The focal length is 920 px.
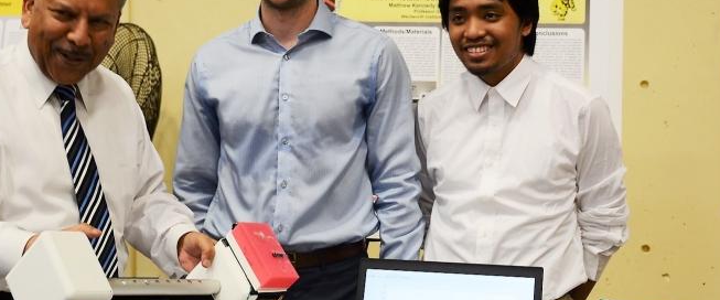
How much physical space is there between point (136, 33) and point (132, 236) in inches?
59.8

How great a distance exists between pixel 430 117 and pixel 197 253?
0.74 meters

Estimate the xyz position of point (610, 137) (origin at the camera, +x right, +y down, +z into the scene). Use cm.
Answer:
(57, -3, 212)

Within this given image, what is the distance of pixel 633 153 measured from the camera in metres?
3.42

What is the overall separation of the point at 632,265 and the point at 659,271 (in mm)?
100

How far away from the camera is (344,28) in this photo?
7.37 ft

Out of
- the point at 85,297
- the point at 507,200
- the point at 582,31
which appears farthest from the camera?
the point at 582,31

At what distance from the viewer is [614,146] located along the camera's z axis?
2129 mm

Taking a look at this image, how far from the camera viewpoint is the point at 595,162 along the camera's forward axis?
6.92 feet

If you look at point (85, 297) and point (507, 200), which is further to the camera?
point (507, 200)

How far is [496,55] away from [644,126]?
1.53 metres

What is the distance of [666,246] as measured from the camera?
11.2 feet

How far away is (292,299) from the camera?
2.10 m

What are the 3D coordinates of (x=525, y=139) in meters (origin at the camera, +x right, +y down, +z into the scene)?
(0.37, -0.02, 2.07)

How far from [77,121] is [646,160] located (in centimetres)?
232

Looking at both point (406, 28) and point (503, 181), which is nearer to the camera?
point (503, 181)

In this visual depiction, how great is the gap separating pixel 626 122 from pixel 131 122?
2.13 metres

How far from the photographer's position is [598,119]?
2.09 meters

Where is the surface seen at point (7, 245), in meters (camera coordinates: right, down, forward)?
(-0.56, 0.15, 1.43)

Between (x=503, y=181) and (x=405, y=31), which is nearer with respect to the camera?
(x=503, y=181)

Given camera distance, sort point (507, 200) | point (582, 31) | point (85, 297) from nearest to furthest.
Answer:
point (85, 297), point (507, 200), point (582, 31)

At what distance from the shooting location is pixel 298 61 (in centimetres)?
218

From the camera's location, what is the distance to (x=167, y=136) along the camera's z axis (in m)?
3.65
